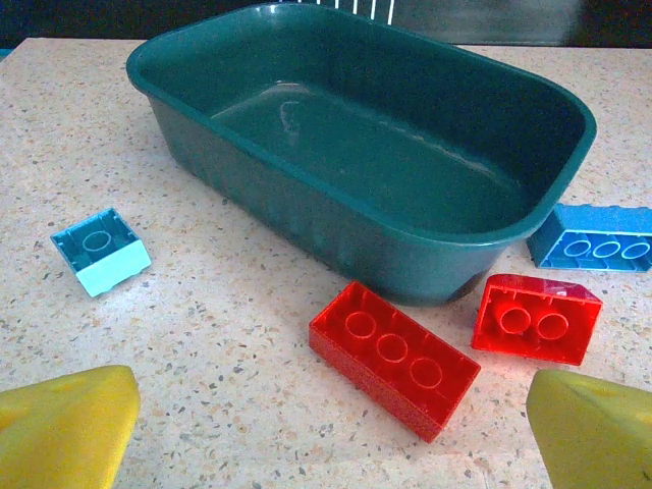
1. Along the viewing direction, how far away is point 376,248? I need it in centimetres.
I'd say 16.7 centimetres.
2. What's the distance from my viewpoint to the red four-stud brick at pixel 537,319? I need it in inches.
The camera is 6.4 inches from the red four-stud brick at pixel 537,319.
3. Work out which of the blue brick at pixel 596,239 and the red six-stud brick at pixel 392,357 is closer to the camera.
The red six-stud brick, by the look of it.
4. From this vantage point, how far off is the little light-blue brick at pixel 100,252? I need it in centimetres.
Approximately 18.7 centimetres.
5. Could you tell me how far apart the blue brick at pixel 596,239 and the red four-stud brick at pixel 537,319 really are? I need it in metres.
0.075 metres
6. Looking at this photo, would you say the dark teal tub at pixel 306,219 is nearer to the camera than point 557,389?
no
